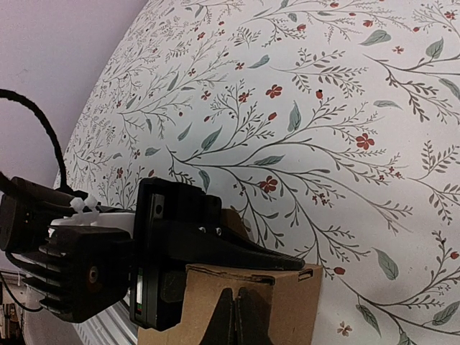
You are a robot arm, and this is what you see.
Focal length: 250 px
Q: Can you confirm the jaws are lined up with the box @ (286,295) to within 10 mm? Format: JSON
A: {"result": false}
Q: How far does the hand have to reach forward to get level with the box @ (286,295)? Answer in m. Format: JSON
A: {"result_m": 0.010}
